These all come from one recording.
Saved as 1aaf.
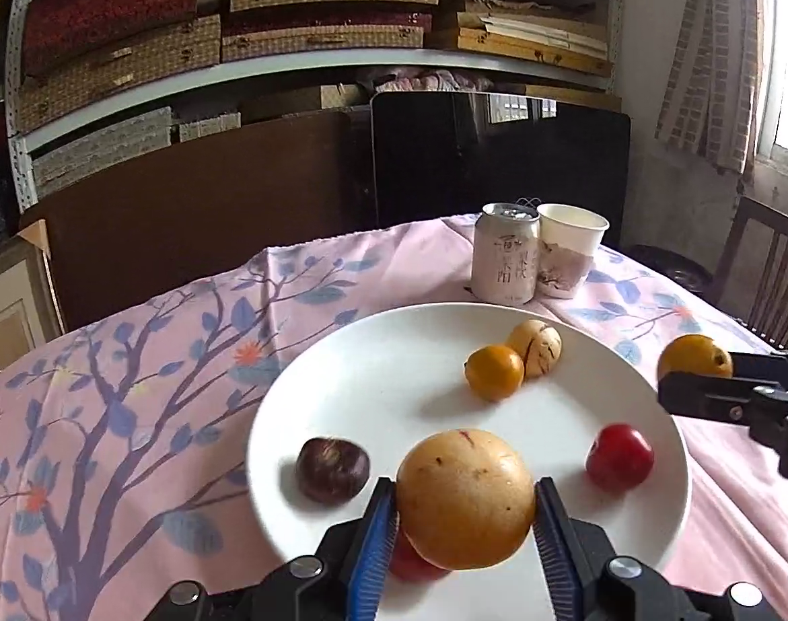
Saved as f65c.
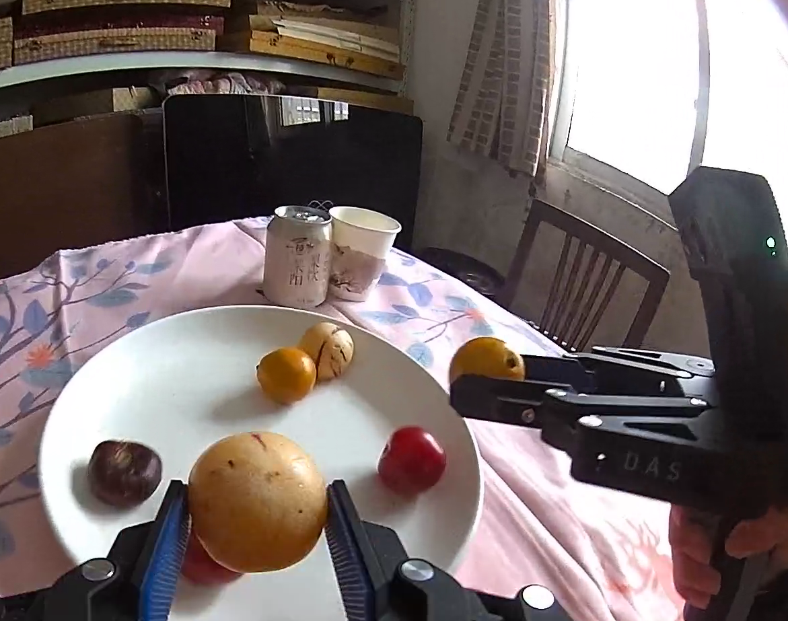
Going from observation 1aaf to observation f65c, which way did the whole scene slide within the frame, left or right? left
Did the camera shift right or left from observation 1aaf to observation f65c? right
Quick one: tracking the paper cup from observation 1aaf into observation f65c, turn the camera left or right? left
